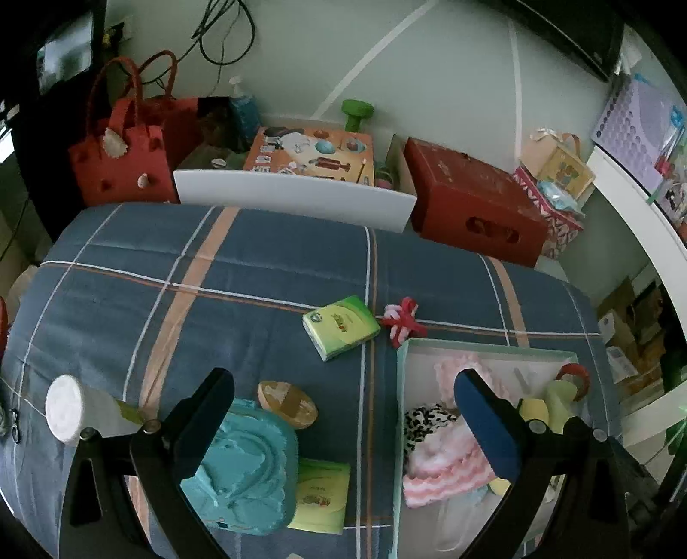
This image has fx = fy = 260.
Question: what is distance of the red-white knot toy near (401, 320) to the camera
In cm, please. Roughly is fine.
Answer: 27 centimeters.

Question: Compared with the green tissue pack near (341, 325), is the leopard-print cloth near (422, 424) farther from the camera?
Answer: No.

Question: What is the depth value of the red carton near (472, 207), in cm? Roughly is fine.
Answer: Somewhere near 44 centimeters.

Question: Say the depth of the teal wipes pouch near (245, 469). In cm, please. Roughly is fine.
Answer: It's roughly 11 centimeters from the lens.

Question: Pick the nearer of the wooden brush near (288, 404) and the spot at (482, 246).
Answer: Pretty sure it's the wooden brush near (288, 404).

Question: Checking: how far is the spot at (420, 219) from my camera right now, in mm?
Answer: 470 millimeters from the camera.

